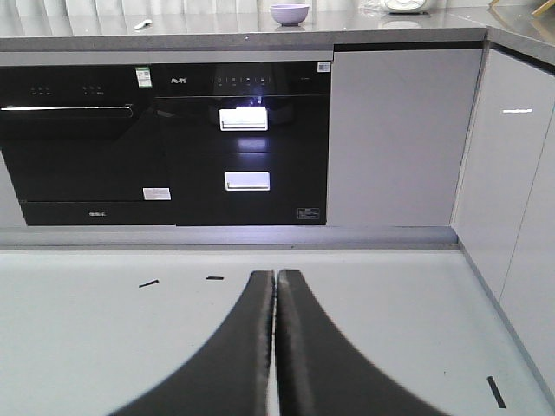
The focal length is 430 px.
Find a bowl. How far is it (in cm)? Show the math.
Location: (290, 15)
Edge pixels: (271, 15), (306, 15)
Apparent size = 306 - 271 = 35 px
Actual size ≈ 11.3 cm
Depth = focal length · actual size / apparent size = 430 · 11.3 / 35 = 138.8 cm
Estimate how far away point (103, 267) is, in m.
1.65
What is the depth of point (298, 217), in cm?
166.1
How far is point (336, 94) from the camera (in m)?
1.42
